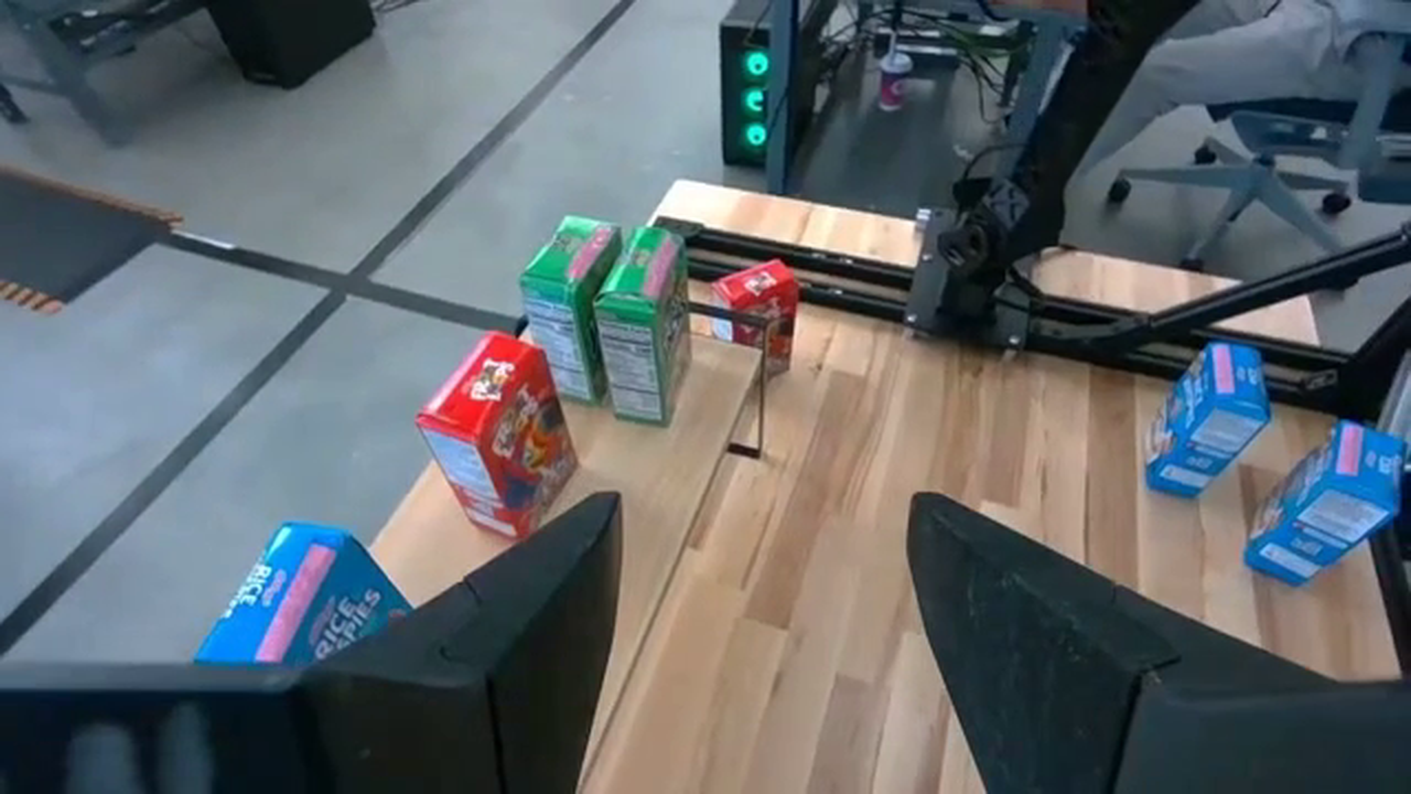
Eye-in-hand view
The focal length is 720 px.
If the camera rolled a full turn around its lens axis, which side of the image would the red box at (492,422) be on, left or right?
[A] right
[B] left
Answer:
[B] left
If the camera swivels sideways, in which direction, right or left, does the blue cereal box at (1213,417) get centred before it is lost?
[A] left
[B] right
Answer:
[B] right
